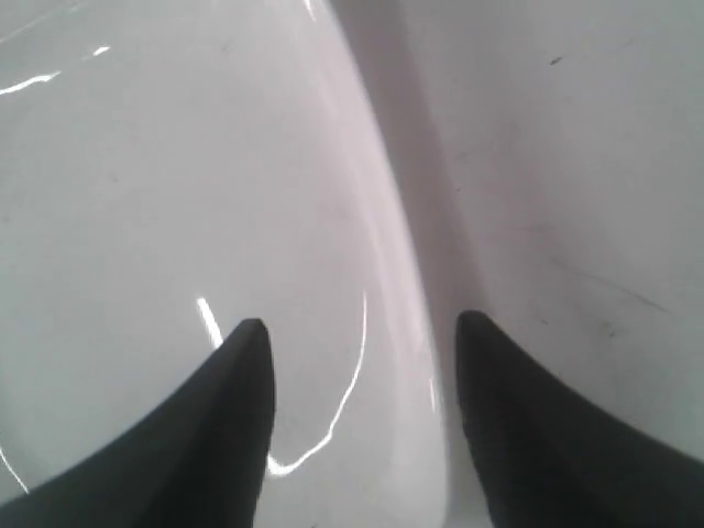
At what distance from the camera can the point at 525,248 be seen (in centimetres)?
17.9

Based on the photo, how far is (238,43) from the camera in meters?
0.221

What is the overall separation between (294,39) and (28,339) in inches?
6.80

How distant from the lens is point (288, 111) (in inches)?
8.29

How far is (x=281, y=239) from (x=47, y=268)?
0.112 m

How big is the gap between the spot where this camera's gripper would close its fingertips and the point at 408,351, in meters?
0.070

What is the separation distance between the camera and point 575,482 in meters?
0.070

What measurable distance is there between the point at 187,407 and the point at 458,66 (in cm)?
15.1

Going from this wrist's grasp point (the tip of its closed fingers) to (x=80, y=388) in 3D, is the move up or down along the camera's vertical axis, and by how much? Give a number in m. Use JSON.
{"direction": "down", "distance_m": 0.028}

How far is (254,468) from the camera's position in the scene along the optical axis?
106 millimetres

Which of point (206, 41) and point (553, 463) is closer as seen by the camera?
point (553, 463)

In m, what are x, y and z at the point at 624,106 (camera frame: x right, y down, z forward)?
(0.087, -0.043, 0.174)

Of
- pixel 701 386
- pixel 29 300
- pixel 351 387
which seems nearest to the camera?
pixel 701 386

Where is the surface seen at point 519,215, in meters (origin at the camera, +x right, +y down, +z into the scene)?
(0.056, -0.009, 0.182)

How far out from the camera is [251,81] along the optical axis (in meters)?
0.216

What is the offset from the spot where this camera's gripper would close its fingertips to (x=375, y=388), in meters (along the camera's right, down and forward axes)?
(0.007, 0.017, 0.069)

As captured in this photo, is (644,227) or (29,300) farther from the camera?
(29,300)

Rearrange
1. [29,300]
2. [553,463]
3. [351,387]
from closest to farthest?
[553,463]
[351,387]
[29,300]

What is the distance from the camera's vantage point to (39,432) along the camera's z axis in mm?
232

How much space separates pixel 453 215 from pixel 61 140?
178 millimetres

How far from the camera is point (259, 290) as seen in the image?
0.676 feet

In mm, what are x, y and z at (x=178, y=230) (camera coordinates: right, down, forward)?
(-70, -5, 220)

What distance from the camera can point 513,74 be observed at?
18.7cm

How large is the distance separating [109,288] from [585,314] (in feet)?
0.603

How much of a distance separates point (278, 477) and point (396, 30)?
169mm

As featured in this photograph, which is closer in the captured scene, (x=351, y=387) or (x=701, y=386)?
(x=701, y=386)

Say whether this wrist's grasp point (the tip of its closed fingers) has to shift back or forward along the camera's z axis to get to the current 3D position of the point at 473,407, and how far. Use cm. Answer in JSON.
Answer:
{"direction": "back", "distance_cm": 2.6}
